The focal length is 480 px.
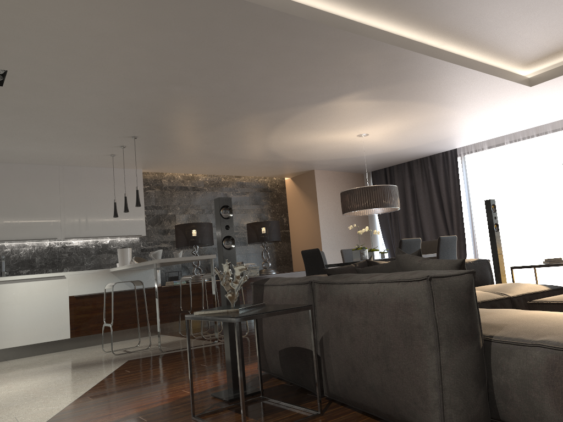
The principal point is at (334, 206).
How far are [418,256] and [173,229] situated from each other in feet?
20.6

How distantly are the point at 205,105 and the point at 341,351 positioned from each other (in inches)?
132

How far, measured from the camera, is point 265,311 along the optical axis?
7.93 ft

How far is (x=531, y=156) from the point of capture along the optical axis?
7849 millimetres

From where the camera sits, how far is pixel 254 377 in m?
3.54

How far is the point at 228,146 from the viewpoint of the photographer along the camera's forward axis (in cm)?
665

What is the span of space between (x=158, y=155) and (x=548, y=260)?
16.8ft

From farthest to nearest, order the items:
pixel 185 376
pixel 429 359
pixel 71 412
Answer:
pixel 185 376, pixel 71 412, pixel 429 359

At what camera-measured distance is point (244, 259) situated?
28.7 ft

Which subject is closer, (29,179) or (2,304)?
(2,304)

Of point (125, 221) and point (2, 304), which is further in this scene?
point (125, 221)

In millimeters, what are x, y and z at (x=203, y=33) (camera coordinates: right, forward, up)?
(-943, 3487, 1248)

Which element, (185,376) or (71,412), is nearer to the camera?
(71,412)

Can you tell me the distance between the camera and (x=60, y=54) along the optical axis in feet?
11.8

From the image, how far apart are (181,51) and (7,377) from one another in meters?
3.52

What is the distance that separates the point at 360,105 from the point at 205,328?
404 centimetres

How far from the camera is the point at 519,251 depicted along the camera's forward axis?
26.0 feet

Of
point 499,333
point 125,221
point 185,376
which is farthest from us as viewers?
point 125,221

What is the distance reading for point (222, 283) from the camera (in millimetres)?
2742

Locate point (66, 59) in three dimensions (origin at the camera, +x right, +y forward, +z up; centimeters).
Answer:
(-203, 367, 112)

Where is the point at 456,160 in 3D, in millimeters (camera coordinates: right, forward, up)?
(2168, 8599, 819)

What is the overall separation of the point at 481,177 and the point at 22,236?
23.0ft

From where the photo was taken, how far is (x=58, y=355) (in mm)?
5788
